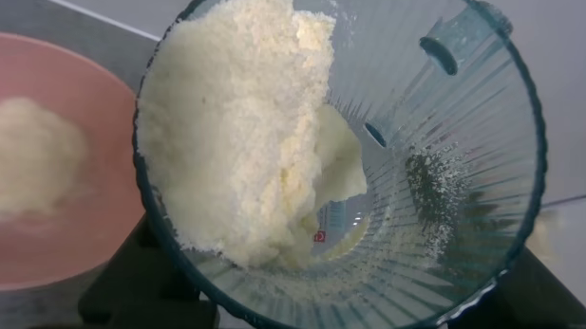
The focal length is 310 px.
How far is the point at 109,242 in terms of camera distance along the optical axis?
185mm

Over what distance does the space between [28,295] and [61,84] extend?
5.59 inches

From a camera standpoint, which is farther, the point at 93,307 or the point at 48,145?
the point at 48,145

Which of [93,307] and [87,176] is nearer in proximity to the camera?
[93,307]

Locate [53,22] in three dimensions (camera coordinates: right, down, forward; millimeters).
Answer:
(-210, -125, 267)

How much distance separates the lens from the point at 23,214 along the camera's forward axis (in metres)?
0.195

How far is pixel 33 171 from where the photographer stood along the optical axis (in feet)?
0.681

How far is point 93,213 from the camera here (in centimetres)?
21.2

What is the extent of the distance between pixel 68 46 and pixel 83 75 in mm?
88

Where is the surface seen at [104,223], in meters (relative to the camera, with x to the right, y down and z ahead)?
(-0.126, 0.039, 0.203)

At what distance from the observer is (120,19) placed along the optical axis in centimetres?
30.8

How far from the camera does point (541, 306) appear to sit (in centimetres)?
6.8

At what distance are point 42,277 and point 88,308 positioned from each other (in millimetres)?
125

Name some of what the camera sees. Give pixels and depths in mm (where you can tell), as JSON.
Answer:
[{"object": "cup", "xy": [443, 185]}, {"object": "bowl", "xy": [72, 243], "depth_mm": 188}]

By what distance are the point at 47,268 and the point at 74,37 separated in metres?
0.216

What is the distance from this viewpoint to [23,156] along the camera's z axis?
0.673 feet

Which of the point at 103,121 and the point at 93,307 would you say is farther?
the point at 103,121

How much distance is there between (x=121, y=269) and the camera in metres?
0.072
